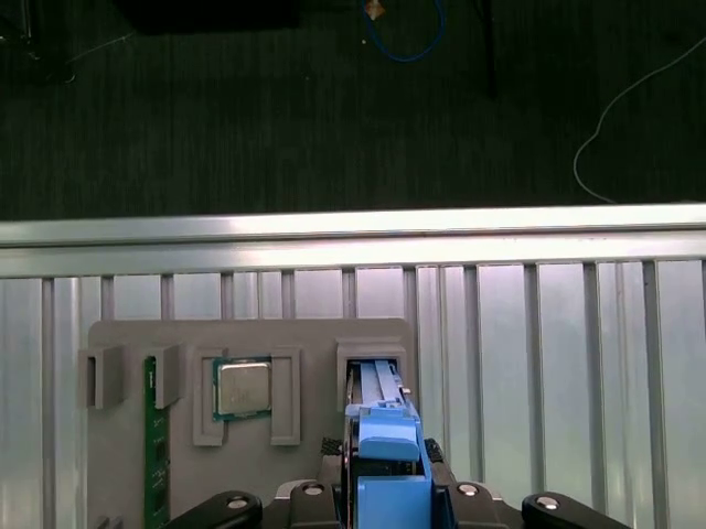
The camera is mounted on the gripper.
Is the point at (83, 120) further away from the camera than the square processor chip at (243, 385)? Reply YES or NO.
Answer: YES
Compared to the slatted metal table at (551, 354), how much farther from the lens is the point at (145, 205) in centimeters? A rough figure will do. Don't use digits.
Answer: Eighty-one centimetres
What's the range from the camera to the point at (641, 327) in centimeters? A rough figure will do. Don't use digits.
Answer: Twenty-eight centimetres
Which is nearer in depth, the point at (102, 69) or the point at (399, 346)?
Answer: The point at (399, 346)
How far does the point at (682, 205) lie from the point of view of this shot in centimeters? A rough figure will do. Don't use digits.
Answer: Twenty-nine centimetres
